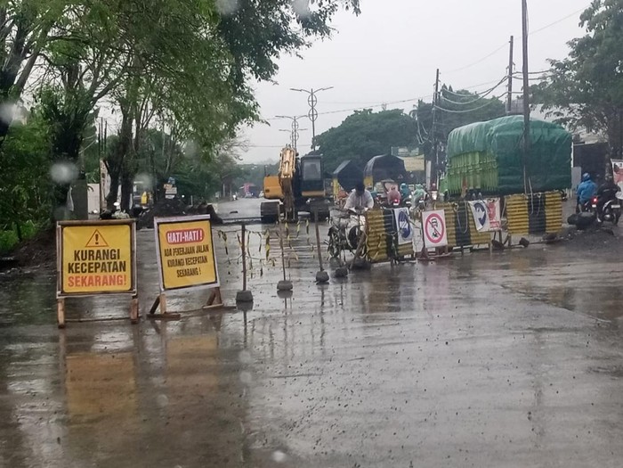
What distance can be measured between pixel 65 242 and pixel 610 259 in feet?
38.1

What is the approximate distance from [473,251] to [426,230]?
1975 mm

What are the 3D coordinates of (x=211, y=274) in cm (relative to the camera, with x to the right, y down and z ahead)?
(-144, 58, 1237)

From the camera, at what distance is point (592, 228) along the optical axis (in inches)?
952

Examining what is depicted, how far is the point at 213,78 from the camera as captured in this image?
15.9 meters

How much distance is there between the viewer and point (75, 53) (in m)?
17.8

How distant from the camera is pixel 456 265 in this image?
58.6 ft

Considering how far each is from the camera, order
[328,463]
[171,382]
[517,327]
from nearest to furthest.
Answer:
[328,463]
[171,382]
[517,327]

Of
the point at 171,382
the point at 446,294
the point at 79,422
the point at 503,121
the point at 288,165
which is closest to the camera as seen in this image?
the point at 79,422

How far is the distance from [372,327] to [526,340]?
2032 millimetres

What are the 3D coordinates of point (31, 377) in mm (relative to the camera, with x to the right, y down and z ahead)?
(-2743, 1404, 8438)

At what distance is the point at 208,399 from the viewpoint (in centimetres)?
736

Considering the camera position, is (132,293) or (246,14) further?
(246,14)

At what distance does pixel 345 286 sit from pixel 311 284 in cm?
68

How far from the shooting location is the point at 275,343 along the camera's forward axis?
9820 millimetres

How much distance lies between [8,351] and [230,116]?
9543mm

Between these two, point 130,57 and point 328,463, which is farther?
point 130,57

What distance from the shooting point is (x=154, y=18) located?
13.3 meters

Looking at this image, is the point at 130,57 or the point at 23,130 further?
the point at 23,130

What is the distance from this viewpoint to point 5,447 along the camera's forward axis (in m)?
6.20

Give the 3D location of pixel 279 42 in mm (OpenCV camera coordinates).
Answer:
(-904, -5323, 23953)

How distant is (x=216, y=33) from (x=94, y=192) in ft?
135

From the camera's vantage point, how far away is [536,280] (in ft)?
48.8
